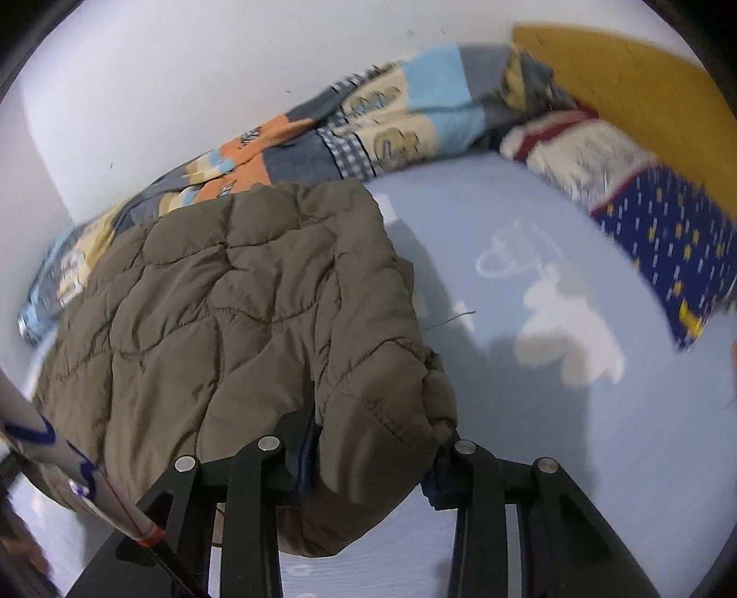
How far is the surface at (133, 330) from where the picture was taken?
I'd estimate 0.151m.

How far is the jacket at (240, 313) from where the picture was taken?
I'd estimate 0.165m.

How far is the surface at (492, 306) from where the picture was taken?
I'd estimate 0.243m.

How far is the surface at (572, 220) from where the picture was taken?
I'd estimate 0.313m.

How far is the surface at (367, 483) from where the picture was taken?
I'd estimate 0.073m.

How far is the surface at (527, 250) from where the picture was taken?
I'd estimate 0.283m.

